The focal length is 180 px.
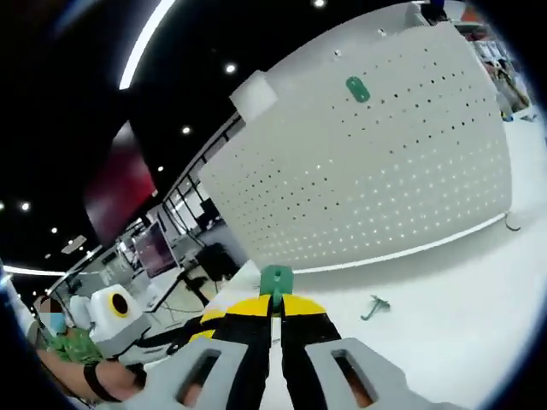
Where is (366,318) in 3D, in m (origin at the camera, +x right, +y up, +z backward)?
(0.145, -0.172, -0.226)

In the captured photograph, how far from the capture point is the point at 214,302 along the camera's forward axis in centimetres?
52.9

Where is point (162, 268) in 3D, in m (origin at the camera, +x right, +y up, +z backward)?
(-0.530, -0.270, -0.697)

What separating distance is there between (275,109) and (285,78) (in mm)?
2741

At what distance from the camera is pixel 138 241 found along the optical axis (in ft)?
2.444

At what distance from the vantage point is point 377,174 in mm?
262

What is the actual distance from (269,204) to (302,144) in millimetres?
157

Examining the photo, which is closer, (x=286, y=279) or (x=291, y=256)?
(x=286, y=279)

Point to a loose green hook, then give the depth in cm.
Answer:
(377, 306), 23.6 cm

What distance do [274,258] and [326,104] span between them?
1.287 ft

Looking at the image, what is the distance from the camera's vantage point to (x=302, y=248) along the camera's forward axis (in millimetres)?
419

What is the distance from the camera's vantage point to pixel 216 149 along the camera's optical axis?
161.71 inches

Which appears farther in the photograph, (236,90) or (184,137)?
(184,137)

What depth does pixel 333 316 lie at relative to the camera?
0.891 feet

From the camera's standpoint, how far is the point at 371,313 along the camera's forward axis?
22.8 centimetres

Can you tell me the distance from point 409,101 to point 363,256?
0.313m

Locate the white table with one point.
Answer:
(462, 325)

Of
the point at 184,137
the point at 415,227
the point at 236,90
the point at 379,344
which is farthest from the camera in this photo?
the point at 184,137

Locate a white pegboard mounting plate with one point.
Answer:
[367, 172]

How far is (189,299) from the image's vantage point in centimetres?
252.0
